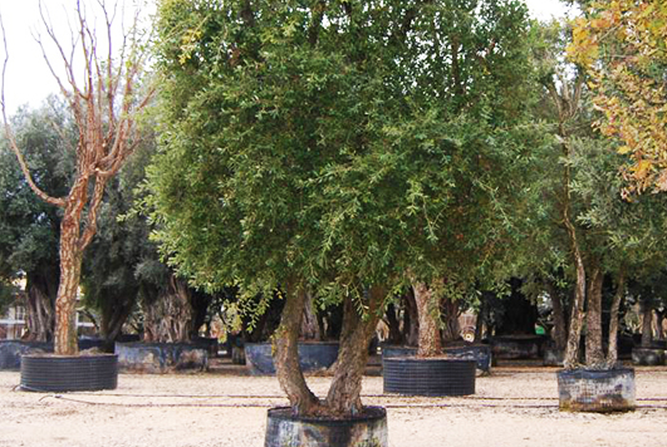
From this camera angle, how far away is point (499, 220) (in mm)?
8269

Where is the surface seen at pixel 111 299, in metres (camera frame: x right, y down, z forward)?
(-8.44, 2.86, 33.30)

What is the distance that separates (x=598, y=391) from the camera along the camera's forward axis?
1442 cm

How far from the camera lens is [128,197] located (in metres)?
28.0

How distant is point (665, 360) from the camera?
31.2 metres

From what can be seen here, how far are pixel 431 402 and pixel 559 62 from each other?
7.72 metres

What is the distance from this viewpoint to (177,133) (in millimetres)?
8624

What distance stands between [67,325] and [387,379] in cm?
789

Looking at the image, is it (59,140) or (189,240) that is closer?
(189,240)

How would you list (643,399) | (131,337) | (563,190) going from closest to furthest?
(643,399), (563,190), (131,337)

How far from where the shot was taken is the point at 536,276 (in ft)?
99.7

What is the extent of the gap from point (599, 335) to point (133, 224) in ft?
49.6

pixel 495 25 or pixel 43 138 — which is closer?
pixel 495 25

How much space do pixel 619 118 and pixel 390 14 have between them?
3590 mm

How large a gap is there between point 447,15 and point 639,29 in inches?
124

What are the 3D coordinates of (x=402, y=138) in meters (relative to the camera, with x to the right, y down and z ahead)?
(0.65, -0.80, 7.81)

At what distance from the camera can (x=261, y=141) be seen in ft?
27.0

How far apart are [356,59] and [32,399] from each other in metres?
12.4

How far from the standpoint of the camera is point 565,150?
1888 cm

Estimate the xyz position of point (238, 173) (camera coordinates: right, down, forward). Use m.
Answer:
(-0.90, -0.48, 8.09)

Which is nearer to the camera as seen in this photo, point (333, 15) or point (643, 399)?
point (333, 15)

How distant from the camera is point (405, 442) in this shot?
36.8 feet

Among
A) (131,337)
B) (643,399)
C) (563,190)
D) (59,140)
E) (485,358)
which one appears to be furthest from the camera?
(131,337)
